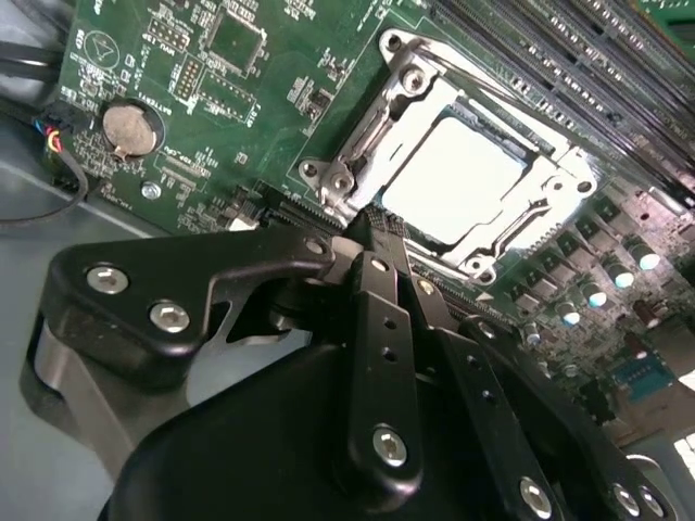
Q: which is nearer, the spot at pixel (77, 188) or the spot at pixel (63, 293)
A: spot at pixel (63, 293)
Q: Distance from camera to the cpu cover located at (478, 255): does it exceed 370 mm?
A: no
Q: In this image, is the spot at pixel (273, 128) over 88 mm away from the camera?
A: yes
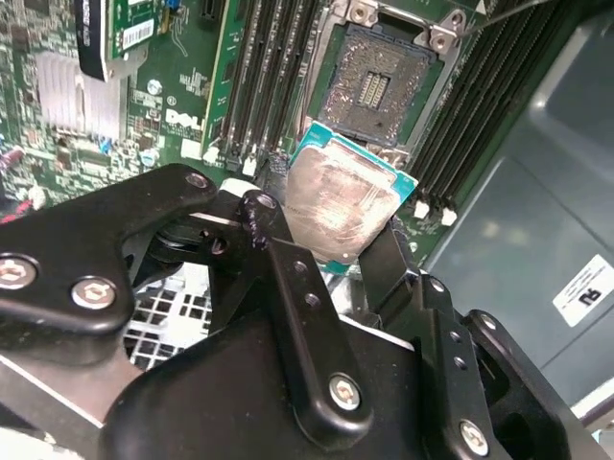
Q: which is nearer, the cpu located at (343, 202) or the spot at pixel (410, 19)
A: cpu located at (343, 202)
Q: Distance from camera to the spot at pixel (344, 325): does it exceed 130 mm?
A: no
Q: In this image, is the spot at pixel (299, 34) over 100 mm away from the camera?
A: yes
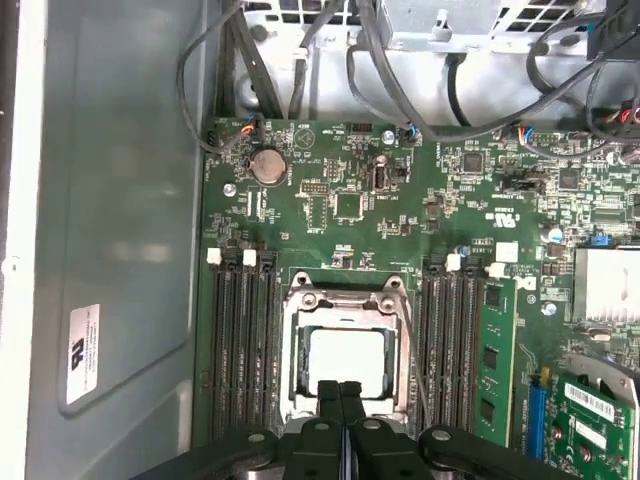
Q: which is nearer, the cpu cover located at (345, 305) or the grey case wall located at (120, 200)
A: grey case wall
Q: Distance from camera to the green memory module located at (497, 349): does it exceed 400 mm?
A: no
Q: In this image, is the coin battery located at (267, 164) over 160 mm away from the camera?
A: yes
